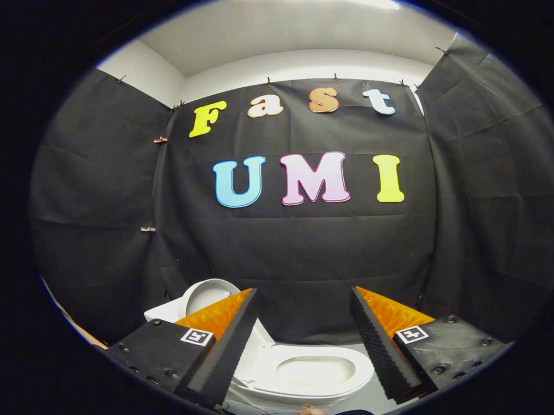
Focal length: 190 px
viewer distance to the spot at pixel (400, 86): 983 millimeters
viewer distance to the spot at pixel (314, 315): 811 millimeters
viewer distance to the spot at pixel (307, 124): 1028 millimeters
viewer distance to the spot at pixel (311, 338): 791 millimeters
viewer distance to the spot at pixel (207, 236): 1013 millimeters
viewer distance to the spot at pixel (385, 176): 841 millimeters
